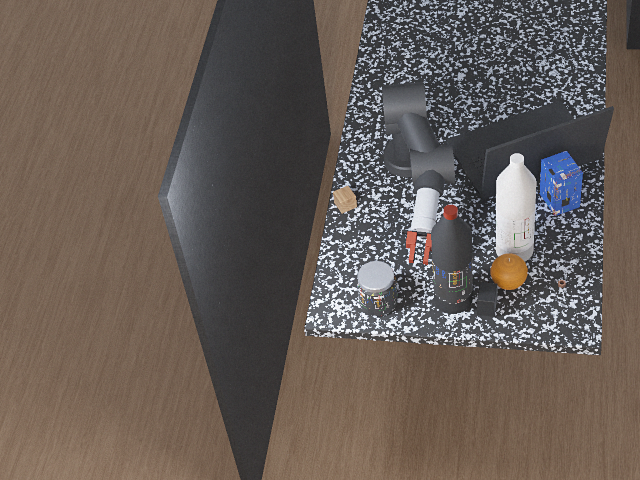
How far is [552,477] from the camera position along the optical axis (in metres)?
3.630

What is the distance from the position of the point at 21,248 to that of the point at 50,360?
19.65 inches

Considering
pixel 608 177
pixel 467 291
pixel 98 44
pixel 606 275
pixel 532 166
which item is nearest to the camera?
pixel 467 291

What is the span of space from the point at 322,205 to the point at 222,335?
127.9cm

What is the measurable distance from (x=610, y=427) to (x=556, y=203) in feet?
3.121

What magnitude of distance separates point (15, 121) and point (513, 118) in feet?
7.250

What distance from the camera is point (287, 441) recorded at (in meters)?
3.790

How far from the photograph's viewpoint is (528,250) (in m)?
2.987

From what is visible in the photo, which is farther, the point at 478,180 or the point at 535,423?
the point at 535,423

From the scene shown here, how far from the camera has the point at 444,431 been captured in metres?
3.760

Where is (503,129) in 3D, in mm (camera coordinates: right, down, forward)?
(466, -280, 3272)

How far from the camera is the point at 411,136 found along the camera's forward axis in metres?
3.008

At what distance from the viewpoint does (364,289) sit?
2890mm

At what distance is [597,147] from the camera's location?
10.291 feet

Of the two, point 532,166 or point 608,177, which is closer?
point 532,166

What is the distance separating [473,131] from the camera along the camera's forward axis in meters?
3.278

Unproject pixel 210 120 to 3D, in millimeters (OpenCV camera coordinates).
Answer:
(-250, -273, 2946)

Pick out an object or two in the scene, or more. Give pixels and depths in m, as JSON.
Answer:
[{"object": "laptop", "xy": [533, 147], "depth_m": 3.024}, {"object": "bottle", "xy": [515, 209], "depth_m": 2.862}]
